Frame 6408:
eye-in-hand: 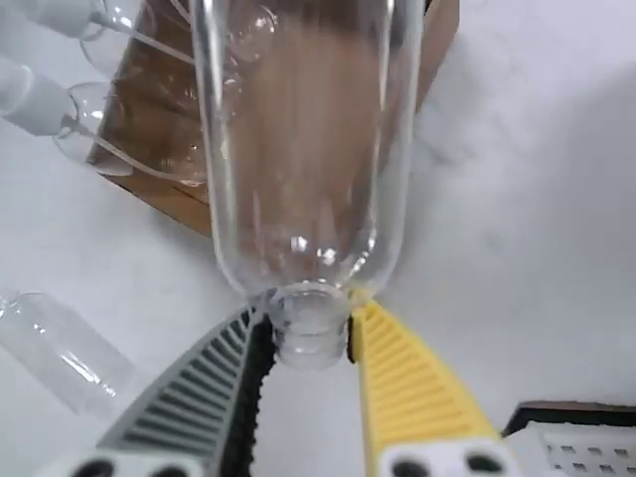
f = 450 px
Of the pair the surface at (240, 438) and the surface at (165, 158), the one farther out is the surface at (165, 158).
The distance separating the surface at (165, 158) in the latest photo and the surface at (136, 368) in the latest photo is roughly 14.3 centimetres.
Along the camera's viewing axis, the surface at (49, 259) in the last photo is 33.2 centimetres out.
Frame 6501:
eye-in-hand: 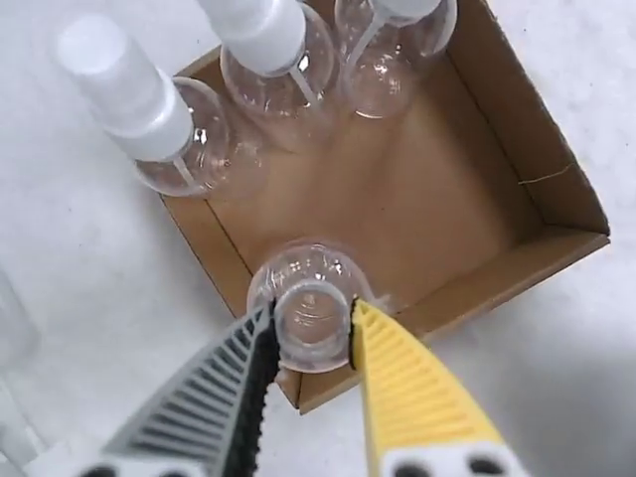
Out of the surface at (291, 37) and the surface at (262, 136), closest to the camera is the surface at (291, 37).
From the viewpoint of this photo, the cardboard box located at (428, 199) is 24.2 centimetres away.
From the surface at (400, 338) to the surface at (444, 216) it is 14.3 centimetres.
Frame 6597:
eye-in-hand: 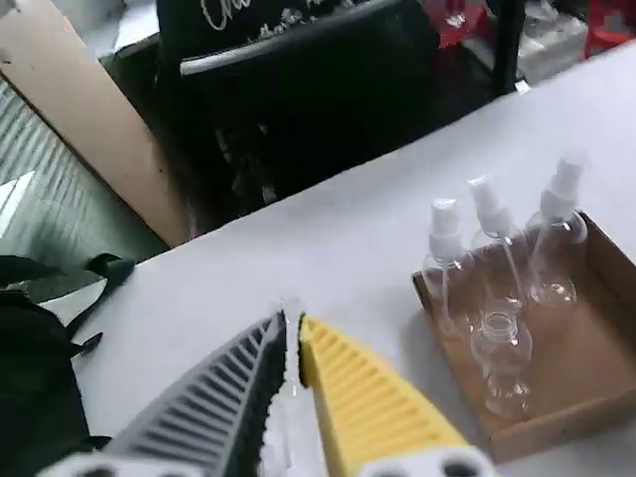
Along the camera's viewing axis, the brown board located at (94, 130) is 112.3 centimetres out.
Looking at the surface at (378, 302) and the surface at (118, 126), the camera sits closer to the surface at (378, 302).
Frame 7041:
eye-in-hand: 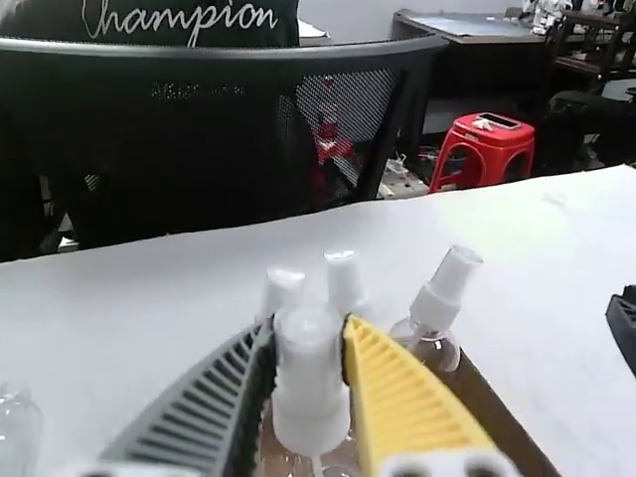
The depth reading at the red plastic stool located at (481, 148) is 163.4 centimetres.
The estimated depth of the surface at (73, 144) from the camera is 49.6 centimetres.
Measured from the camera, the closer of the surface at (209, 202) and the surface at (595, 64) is the surface at (209, 202).
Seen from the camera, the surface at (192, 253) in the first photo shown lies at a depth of 29.4 centimetres.
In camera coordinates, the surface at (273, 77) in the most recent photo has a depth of 45.1 centimetres.
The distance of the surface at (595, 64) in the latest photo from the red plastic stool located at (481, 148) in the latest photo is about 59.8 centimetres.
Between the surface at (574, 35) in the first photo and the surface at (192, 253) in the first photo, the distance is 25.1 centimetres.
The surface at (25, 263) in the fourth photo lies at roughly 43.9 centimetres from the camera.
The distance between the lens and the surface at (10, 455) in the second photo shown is 25.5 centimetres.
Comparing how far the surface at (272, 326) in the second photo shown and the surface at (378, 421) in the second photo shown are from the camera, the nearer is the surface at (378, 421) in the second photo shown.
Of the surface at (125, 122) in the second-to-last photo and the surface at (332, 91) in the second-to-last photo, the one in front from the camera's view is the surface at (332, 91) in the second-to-last photo.
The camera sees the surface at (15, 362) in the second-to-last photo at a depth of 47.7 centimetres.
